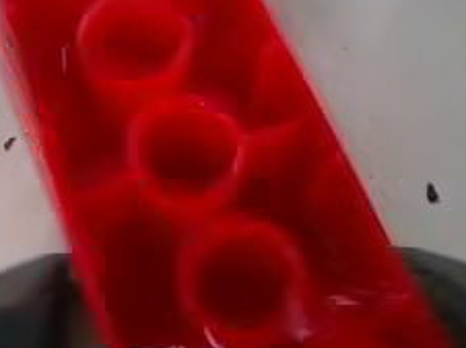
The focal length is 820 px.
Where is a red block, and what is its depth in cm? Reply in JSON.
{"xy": [256, 303], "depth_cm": 9.0}
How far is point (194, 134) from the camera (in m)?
0.091
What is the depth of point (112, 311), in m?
0.094
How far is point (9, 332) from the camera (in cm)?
8.0
